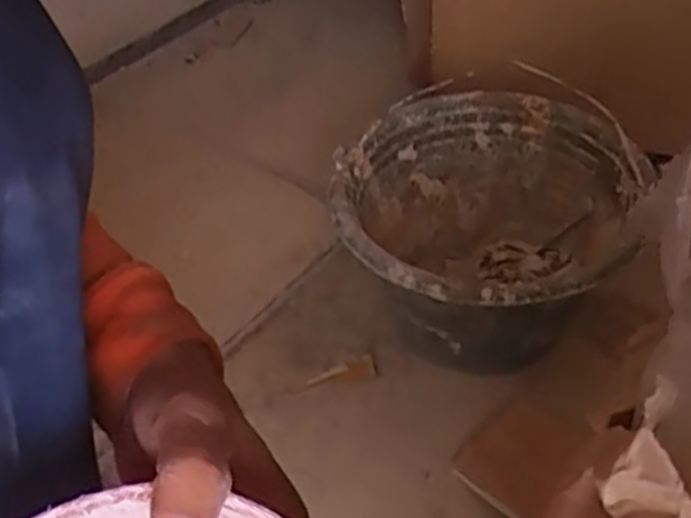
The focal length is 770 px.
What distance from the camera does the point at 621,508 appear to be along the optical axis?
6.70 inches

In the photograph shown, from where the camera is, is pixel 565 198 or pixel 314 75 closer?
pixel 565 198

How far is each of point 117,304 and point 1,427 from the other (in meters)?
0.069

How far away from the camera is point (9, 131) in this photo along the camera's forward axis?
0.735 feet

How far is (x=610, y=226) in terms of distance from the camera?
64.4 cm

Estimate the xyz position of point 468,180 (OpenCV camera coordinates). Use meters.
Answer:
(0.119, -0.076, 0.748)

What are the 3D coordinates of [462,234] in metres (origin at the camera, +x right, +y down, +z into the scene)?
(0.116, -0.024, 0.764)

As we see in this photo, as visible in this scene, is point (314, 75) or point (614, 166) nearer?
point (614, 166)

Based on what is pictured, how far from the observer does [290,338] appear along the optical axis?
71.7cm

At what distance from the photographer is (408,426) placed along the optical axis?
0.645m

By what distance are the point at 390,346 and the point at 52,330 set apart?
459 mm

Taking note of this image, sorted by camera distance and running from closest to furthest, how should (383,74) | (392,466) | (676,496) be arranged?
1. (676,496)
2. (392,466)
3. (383,74)

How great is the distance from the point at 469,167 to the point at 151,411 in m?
0.526

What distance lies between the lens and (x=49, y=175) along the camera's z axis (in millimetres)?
246

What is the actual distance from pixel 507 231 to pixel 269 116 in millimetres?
426

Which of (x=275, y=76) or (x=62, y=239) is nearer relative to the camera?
(x=62, y=239)

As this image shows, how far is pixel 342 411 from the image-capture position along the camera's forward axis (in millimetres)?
658

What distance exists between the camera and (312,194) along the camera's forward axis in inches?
33.56

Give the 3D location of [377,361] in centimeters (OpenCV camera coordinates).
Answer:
(2.9, 9.3, 69.7)

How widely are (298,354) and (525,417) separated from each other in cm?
21.1

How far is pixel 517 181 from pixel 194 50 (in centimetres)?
58.6

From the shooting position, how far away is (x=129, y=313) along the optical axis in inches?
13.51

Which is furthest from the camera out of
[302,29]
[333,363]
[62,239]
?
[302,29]
